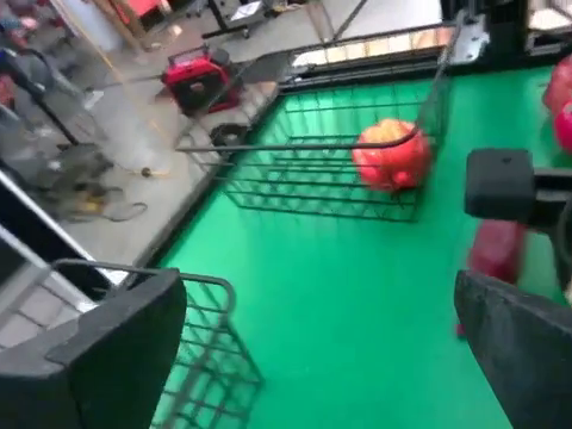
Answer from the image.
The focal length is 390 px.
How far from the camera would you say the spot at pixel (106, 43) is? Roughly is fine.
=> approximately 4.41 meters
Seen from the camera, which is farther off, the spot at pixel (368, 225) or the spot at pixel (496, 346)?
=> the spot at pixel (368, 225)
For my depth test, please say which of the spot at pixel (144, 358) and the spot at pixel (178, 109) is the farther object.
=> the spot at pixel (178, 109)
